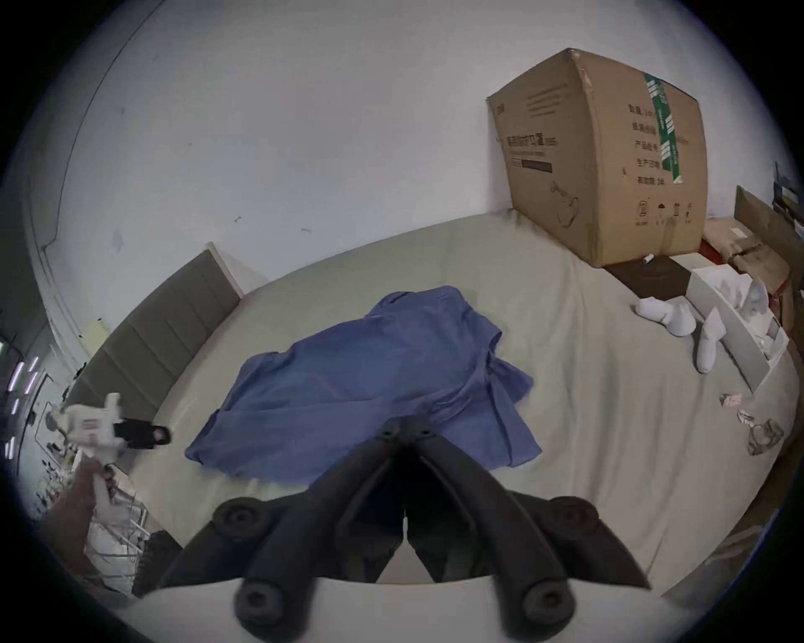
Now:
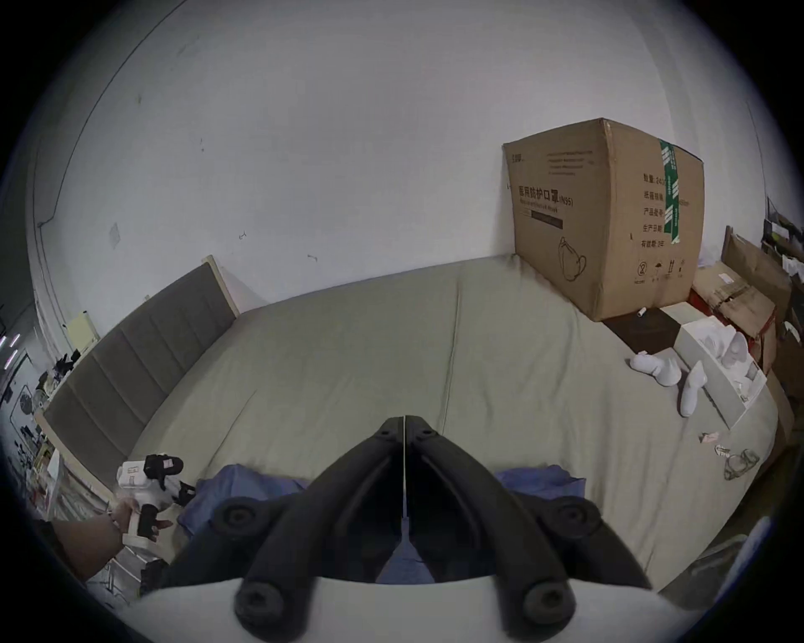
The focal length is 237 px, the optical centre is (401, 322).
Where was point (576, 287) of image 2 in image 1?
[573, 233]
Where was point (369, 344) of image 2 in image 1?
[356, 304]
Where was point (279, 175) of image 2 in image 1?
[266, 156]
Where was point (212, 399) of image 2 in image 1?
[214, 374]
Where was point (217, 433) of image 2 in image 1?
[215, 403]
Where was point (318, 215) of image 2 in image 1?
[307, 189]
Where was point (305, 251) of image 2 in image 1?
[299, 226]
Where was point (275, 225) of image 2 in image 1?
[268, 205]
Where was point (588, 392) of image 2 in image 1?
[585, 339]
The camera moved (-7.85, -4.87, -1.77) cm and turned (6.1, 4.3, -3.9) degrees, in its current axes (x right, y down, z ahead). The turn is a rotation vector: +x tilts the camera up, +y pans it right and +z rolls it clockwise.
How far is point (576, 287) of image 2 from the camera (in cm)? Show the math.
In image 1: (573, 233)
Lens distortion: too large to triangulate
Estimated depth ≈ 55.4 cm
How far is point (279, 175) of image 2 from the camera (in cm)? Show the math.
In image 1: (266, 156)
Lens distortion: too large to triangulate
Estimated depth ≈ 81.7 cm
